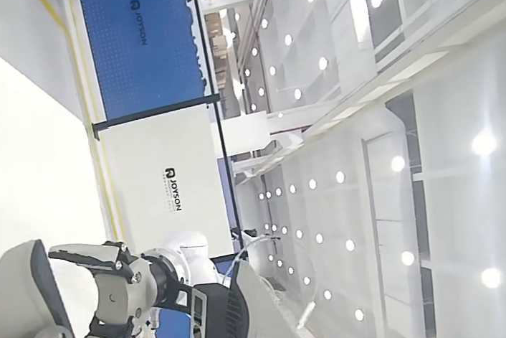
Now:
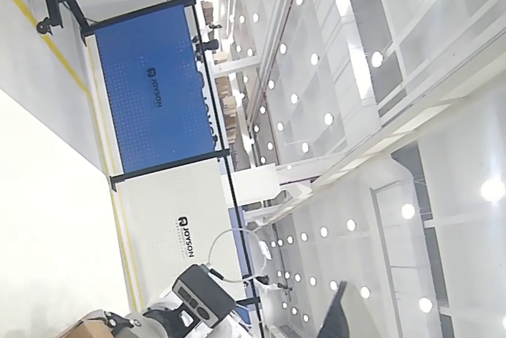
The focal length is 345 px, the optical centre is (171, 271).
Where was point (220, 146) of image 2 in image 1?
[209, 91]
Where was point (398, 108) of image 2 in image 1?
[396, 53]
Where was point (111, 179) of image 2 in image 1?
[93, 127]
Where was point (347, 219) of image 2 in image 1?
[336, 170]
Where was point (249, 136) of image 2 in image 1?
[239, 81]
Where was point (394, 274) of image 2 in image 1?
[379, 227]
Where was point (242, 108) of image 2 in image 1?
[233, 49]
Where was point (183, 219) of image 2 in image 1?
[170, 171]
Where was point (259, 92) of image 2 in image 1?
[252, 32]
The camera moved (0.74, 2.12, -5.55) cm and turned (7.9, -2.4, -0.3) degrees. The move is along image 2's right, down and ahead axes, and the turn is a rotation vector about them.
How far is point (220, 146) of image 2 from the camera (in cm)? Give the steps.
Same point in image 1: (209, 91)
Lens distortion: small
With the camera's turn undone = (209, 91) rotated by (-7.9, 2.4, 0.3) degrees = (222, 147)
Shift in x = 222 - 220 = 2 px, too small to triangulate
Depth by eye ≈ 308.6 cm
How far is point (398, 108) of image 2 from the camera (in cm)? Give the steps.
Same point in image 1: (396, 53)
Lens distortion: too large to triangulate
Depth by eye ≈ 421.5 cm
